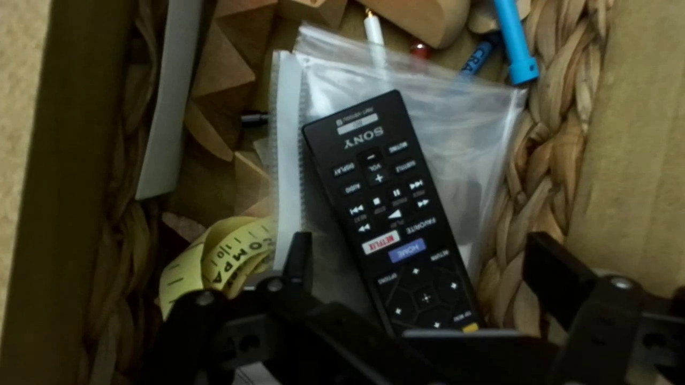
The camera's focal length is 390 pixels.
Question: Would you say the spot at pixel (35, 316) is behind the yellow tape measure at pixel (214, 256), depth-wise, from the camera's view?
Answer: No.

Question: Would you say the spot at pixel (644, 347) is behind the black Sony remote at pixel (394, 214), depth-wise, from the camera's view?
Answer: No.

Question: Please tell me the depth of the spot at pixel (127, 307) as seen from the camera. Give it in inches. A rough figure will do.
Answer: 6 in.

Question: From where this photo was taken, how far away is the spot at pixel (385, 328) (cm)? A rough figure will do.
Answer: 16 cm.

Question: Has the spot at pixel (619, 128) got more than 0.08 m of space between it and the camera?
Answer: Yes.

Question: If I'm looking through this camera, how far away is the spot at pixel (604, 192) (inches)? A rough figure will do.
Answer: 6 in.

